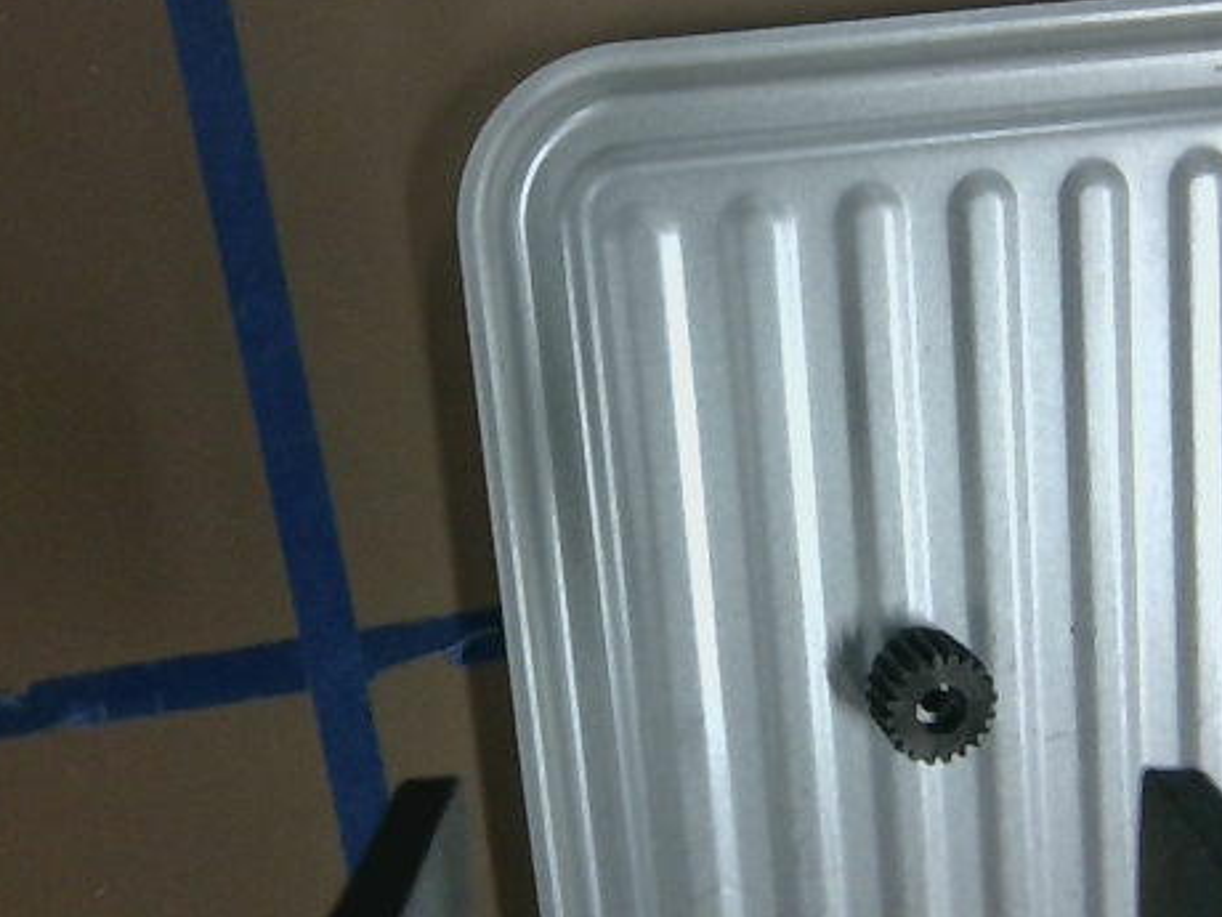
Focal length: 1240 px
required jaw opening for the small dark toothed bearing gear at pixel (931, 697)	2 cm
